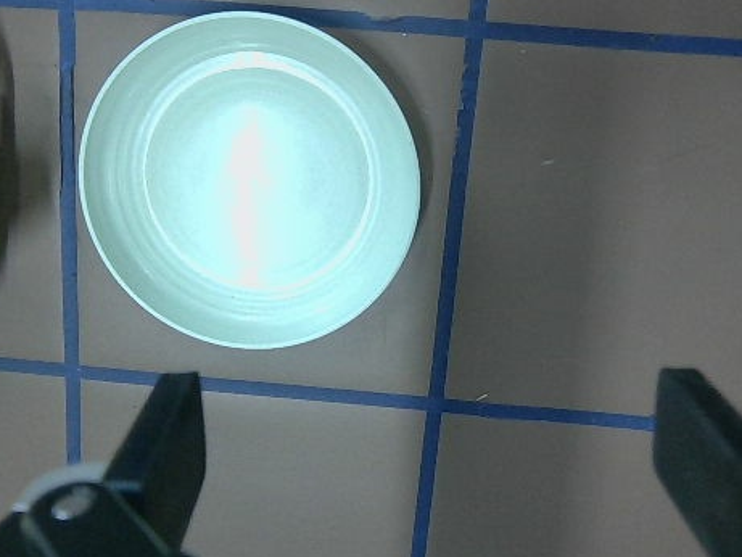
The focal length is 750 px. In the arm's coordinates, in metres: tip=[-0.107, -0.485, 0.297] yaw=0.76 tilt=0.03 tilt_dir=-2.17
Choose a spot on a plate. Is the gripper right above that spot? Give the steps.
Plate: at (251, 182)
Going straight down, the gripper lands at: (420, 167)
Error right in the picture: about -0.101 m
Error up in the picture: about -0.009 m
Picture right, in the arm's axes = (cos(yaw), sin(yaw)) = (cos(0.76), sin(0.76)) = (0.725, 0.689)
Picture up, in the arm's axes = (-sin(yaw), cos(yaw)) = (-0.689, 0.725)
Move = error right * picture right + error up * picture up = -0.101 * (0.725, 0.689) + (-0.009) * (-0.689, 0.725) = (-0.067, -0.076) m
New position = tip + move = (-0.107, -0.485) + (-0.067, -0.076) = (-0.174, -0.561) m
Distance to move = sqrt((-0.067)^2 + (-0.076)^2) = 0.101 m
Lined up (within 0.02 m)? 0.101 >= 0.02, so no
